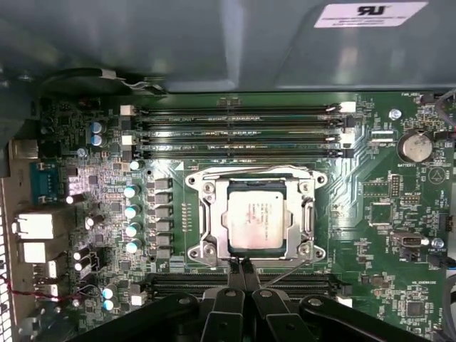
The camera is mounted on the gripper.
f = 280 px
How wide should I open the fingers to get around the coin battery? 2.3 cm
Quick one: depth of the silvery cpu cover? 20.4 cm
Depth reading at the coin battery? 19.6 cm
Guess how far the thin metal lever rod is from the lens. 20.4 cm
